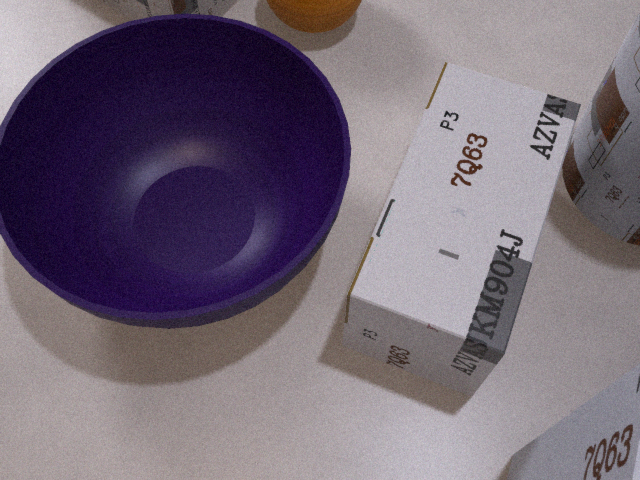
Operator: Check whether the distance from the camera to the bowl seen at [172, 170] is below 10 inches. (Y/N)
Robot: N
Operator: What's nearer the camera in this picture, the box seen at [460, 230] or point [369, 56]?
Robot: the box seen at [460, 230]
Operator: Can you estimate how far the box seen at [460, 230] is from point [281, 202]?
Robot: 4.4 inches
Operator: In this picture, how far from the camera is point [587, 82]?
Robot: 16.8 inches
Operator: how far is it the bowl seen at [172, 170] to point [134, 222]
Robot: 1.4 inches
